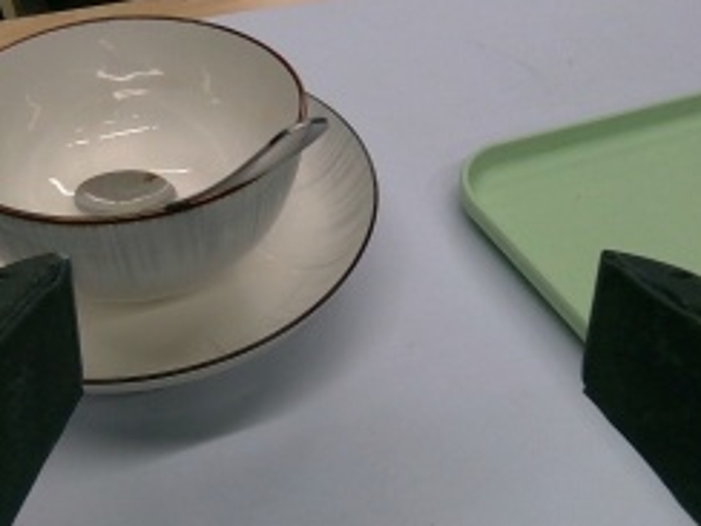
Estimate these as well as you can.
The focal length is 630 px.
1. quick check: the surface at 225,231 or the surface at 458,148 closer to cam?
surface at 225,231
2. quick check: the surface at 314,458 or the surface at 469,360 closer to cam?
surface at 314,458
3. quick check: the surface at 578,510 or the surface at 481,340 closer to cam?
surface at 578,510
4. For this image, determine the depth of the surface at 558,354. [mm] A rough figure will do. Digits only.
225
5. Checking: how far is the surface at 458,148 from the surface at 469,360? [mm] A rough figure will do. Digits only.
125
